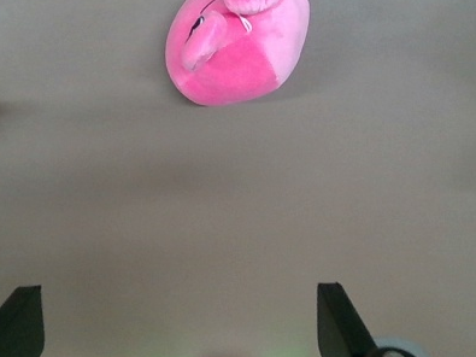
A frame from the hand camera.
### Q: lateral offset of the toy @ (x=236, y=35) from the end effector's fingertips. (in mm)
Around 40 millimeters right.

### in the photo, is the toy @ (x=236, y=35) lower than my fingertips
No.

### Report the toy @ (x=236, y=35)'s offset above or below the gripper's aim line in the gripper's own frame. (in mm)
Move 110 millimeters up.

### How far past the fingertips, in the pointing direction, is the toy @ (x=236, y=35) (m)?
Approximately 0.332 meters.

